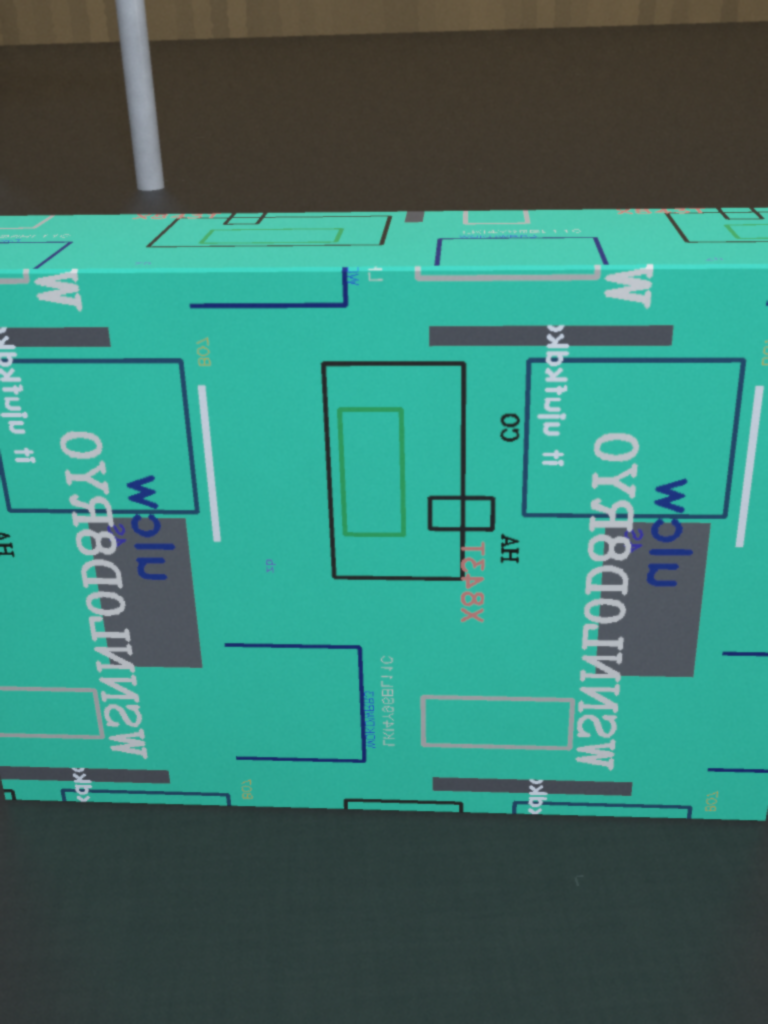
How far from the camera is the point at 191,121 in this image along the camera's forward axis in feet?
5.455

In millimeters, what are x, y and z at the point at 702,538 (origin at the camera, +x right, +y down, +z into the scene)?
(78, 6, 280)

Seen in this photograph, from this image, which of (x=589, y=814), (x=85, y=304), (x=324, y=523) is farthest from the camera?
(x=589, y=814)

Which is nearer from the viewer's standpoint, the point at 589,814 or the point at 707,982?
the point at 707,982

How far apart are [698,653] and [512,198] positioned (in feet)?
2.878

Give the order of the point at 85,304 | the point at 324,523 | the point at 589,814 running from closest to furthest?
the point at 85,304 → the point at 324,523 → the point at 589,814

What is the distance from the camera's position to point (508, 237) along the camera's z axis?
0.916ft

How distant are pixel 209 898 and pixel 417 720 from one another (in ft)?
0.233

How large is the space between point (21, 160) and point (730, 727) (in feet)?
4.249

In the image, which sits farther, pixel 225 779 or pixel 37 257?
pixel 225 779

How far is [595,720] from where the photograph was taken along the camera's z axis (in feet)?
1.006

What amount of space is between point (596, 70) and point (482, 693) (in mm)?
2099

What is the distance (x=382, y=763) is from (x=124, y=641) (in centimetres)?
7.8

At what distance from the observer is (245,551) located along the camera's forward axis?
11.46 inches

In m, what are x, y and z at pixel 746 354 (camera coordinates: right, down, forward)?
(0.082, -0.036, 0.259)

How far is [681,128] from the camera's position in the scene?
4.861 ft

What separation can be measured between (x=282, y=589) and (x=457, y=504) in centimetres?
5.1

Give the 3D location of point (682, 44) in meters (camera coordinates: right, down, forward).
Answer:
(0.692, -1.084, 2.653)

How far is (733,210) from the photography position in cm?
30.0

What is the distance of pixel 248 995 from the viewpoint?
0.270m

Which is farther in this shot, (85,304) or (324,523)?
(324,523)

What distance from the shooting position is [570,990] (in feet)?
0.881

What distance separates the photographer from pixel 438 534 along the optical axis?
28.5 centimetres
